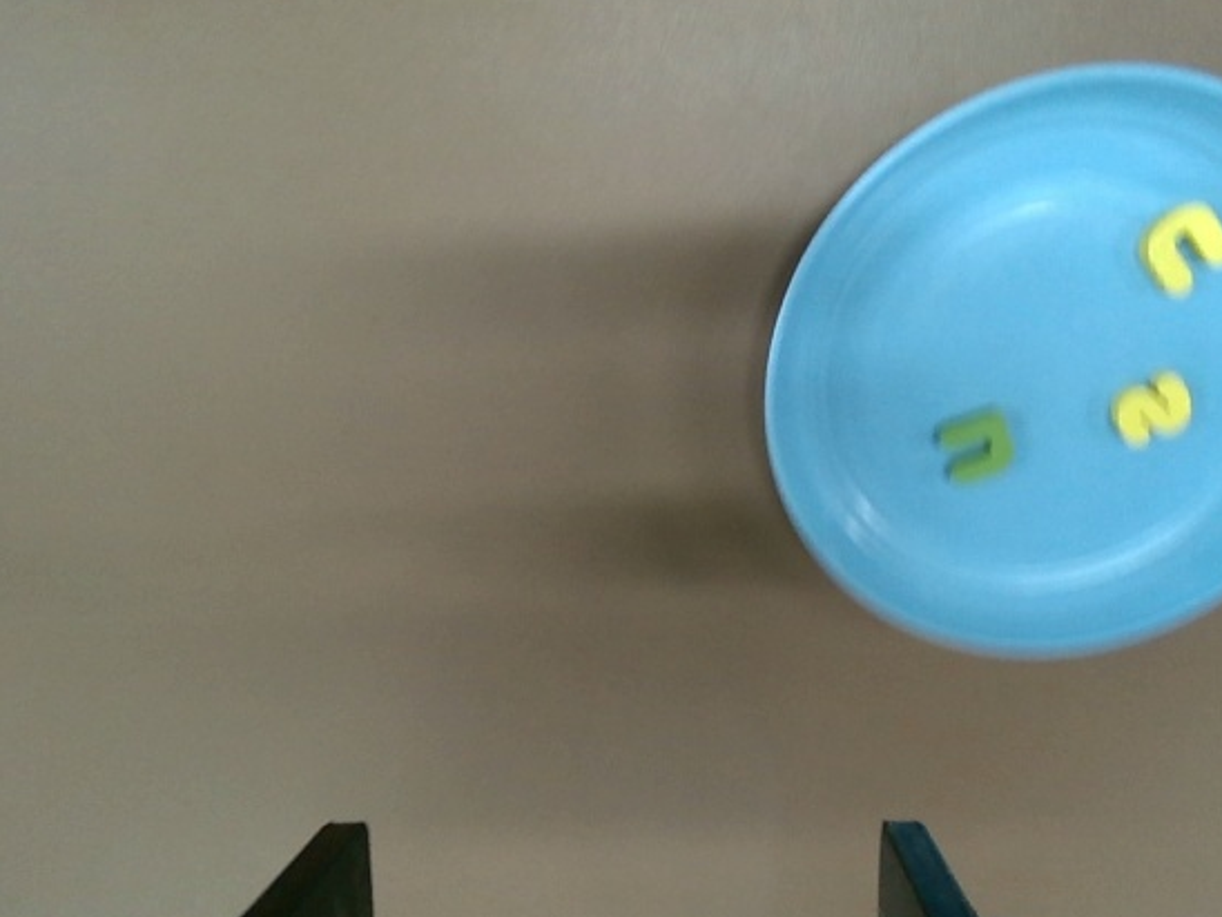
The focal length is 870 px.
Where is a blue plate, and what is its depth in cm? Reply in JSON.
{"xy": [1011, 237], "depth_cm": 28.4}
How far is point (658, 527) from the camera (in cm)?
33.6
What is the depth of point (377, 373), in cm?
31.9
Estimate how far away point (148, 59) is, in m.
0.28
